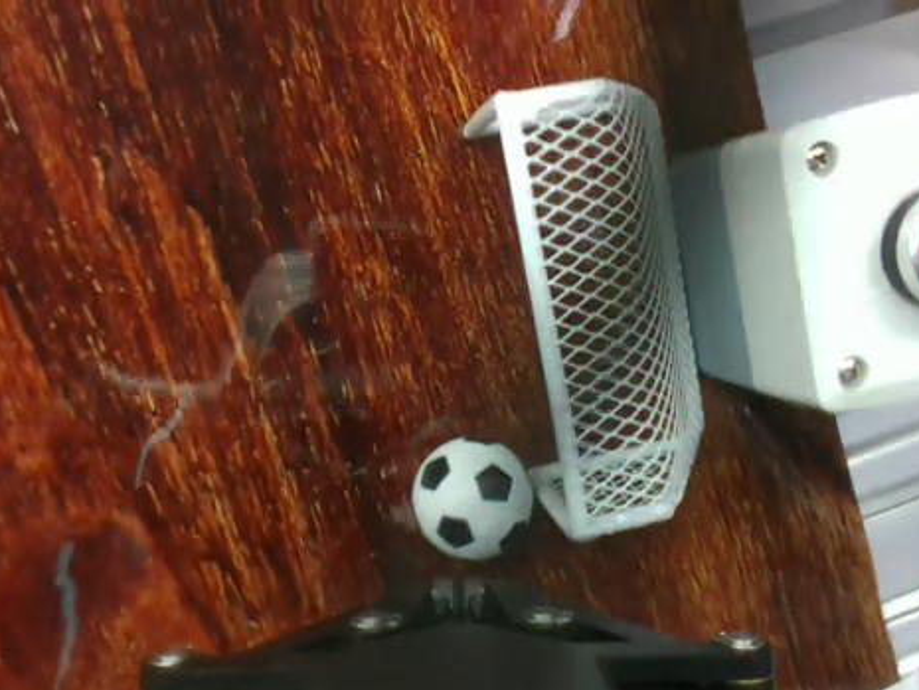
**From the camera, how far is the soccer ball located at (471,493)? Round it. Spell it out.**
Ten inches.

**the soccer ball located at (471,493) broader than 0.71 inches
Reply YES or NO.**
YES.

